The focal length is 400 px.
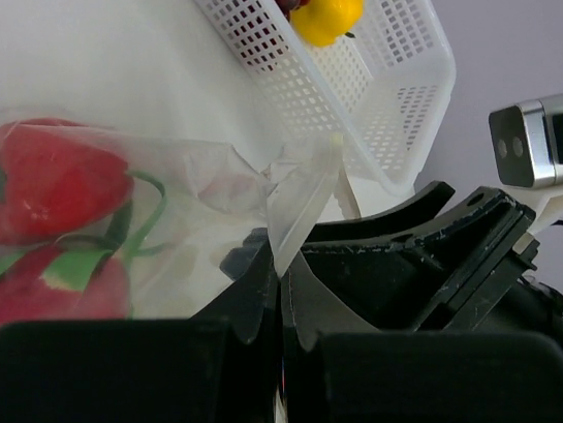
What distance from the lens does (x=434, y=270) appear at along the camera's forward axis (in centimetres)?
16.4

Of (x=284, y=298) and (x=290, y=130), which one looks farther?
(x=290, y=130)

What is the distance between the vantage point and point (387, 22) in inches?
20.24

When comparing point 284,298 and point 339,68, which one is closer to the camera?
point 284,298

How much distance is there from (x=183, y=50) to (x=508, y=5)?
446 mm

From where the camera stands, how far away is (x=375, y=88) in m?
0.554

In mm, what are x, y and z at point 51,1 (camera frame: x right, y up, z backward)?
(-172, 157, -291)

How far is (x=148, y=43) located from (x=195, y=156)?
0.346 ft

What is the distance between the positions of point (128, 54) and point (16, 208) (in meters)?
0.157

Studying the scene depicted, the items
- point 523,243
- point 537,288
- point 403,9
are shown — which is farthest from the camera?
point 403,9

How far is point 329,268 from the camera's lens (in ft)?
0.581

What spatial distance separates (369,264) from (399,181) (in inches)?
10.19

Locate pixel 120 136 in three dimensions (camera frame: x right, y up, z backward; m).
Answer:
(-0.128, 0.060, -0.315)

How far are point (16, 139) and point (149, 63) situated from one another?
0.427 ft

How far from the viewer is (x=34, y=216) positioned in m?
0.251

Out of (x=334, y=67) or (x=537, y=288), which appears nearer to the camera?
(x=537, y=288)

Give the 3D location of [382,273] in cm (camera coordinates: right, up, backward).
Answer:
(4.3, -2.6, -17.1)

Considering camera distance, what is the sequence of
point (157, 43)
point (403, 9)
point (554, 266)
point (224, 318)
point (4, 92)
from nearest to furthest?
point (224, 318)
point (4, 92)
point (157, 43)
point (403, 9)
point (554, 266)

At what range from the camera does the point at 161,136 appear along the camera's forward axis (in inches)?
13.55

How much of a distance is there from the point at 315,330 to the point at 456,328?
110mm

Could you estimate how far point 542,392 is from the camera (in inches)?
1.23

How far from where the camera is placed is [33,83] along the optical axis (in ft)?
0.918

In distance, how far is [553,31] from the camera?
0.503 metres
